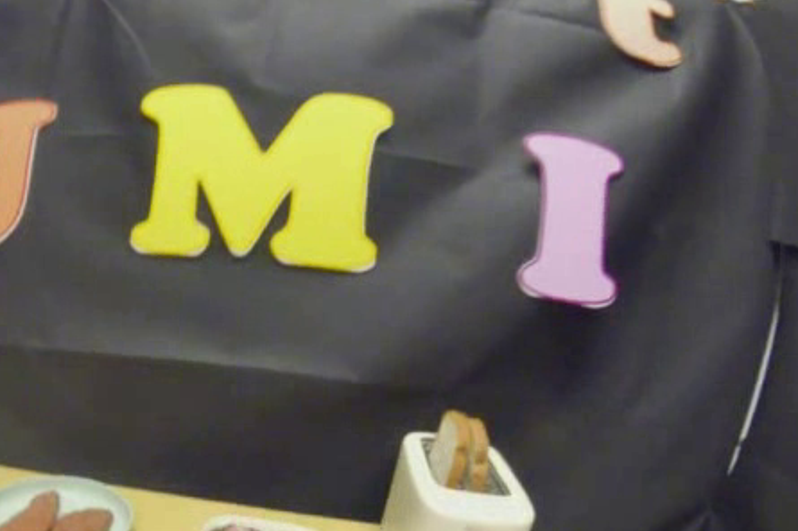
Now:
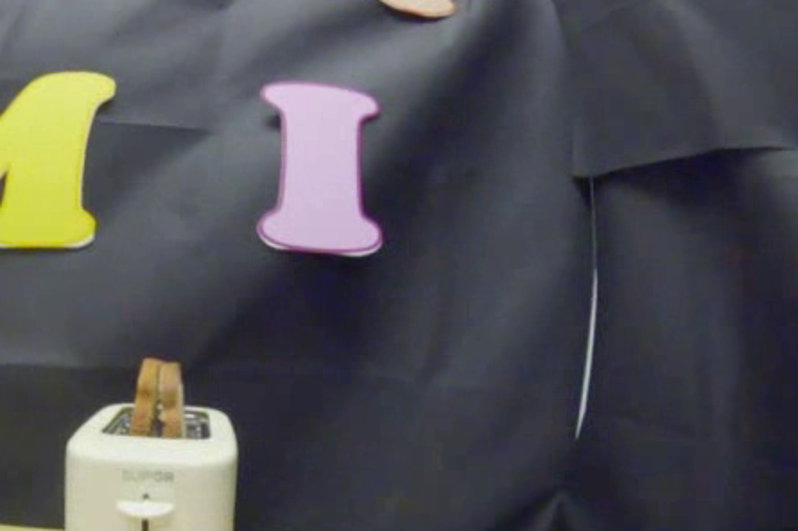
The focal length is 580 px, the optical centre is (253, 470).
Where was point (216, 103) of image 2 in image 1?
[480, 143]
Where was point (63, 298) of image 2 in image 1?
[344, 317]
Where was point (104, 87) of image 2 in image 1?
[382, 115]
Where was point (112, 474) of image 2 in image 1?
[456, 526]
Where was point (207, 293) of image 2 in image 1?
[471, 327]
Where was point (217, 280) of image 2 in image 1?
[481, 317]
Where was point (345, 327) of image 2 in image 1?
[572, 361]
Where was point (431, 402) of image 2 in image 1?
[628, 431]
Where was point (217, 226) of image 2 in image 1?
[483, 268]
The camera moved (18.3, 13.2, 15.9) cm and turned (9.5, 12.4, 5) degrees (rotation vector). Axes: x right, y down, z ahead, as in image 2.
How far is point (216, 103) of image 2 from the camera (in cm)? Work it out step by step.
In image 1: (480, 143)
Lens distortion: too large to triangulate
Depth ≈ 63.5 cm
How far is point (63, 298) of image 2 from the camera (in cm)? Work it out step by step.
In image 1: (344, 317)
Lens distortion: too large to triangulate
Depth ≈ 66.8 cm
